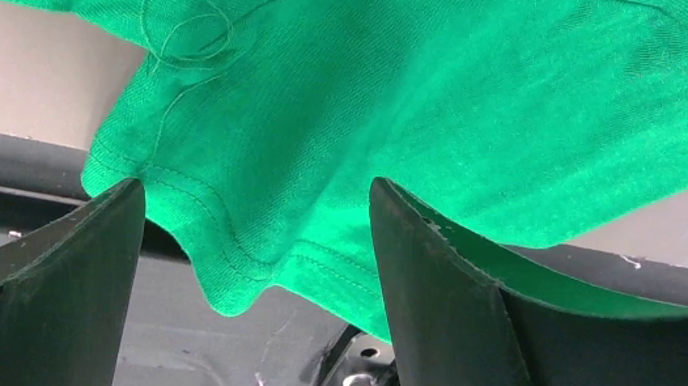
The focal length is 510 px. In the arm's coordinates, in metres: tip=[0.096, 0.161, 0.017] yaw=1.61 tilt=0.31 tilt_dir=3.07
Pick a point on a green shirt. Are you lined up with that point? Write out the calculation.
Green shirt: pixel (243, 257)
Spot straight below the gripper: (256, 187)
Gap right in the picture ≈ -0.004 m
Gap up in the picture ≈ -0.017 m
Picture right, in the arm's axes = (cos(yaw), sin(yaw)) = (cos(1.61), sin(1.61)) = (-0.039, 0.999)
Picture up, in the arm's axes = (-sin(yaw), cos(yaw)) = (-0.999, -0.039)
Move = gap right * picture right + gap up * picture up = -0.004 * (-0.039, 0.999) + (-0.017) * (-0.999, -0.039) = (0.017, -0.003) m
Target = tip + move = (0.096, 0.161) + (0.017, -0.003) = (0.113, 0.158) m
Distance to move = sqrt(0.017^2 + (-0.003)^2) = 0.017 m
Lined up (within 0.02 m)? 0.017 < 0.02, so yes
